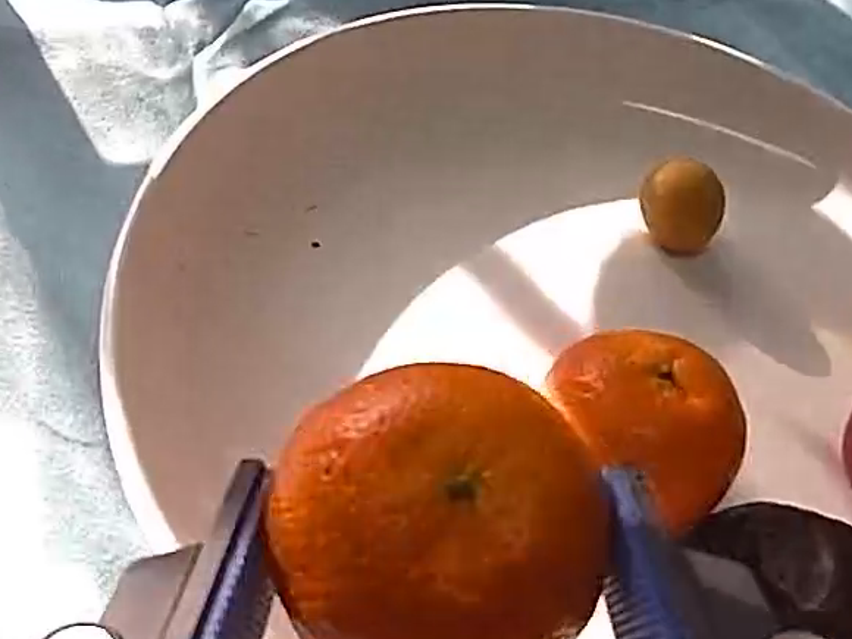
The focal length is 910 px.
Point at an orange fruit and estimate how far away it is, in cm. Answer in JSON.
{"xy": [438, 508], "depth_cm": 9.9}
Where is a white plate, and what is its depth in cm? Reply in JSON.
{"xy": [422, 184], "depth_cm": 26.0}
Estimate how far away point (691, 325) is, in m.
0.24
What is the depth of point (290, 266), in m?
0.23
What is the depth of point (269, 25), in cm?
31.3
